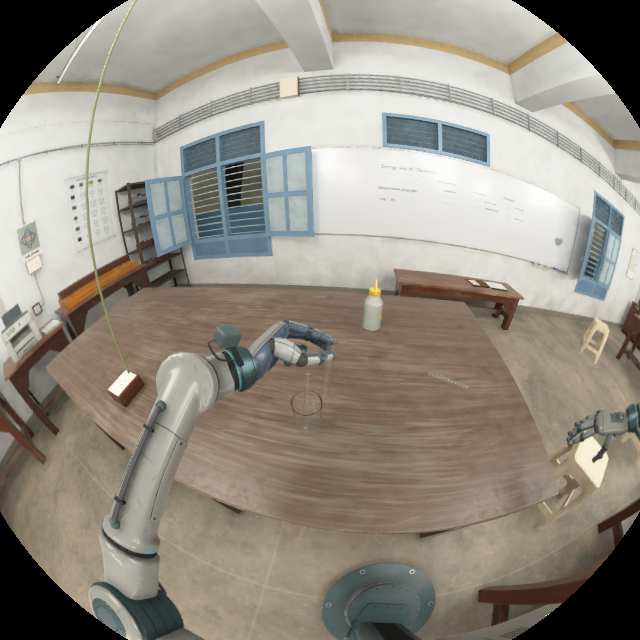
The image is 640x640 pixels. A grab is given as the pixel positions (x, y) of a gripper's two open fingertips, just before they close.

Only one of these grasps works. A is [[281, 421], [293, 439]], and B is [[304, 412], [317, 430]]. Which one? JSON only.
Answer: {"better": "B", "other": "misses"}

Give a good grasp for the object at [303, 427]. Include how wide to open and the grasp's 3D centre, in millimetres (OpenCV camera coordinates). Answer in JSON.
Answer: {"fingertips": [[288, 417], [324, 421]], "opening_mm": 83, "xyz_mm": [-30, 224, 470]}

